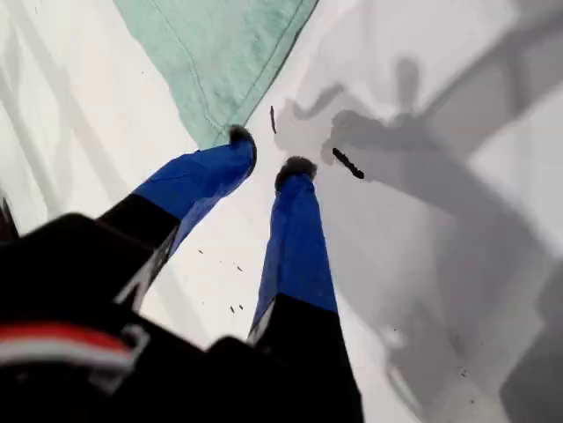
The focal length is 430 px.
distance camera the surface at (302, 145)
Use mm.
The depth is 175 millimeters.
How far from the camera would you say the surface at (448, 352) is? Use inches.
The surface at (448, 352) sits about 6.2 inches away.
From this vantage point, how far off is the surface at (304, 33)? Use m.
Around 0.157 meters.
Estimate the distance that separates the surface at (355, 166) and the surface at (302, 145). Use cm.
Close to 2.7 centimeters.
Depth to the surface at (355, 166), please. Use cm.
Looks like 15.9 centimeters.
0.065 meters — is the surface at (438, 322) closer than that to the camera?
nope
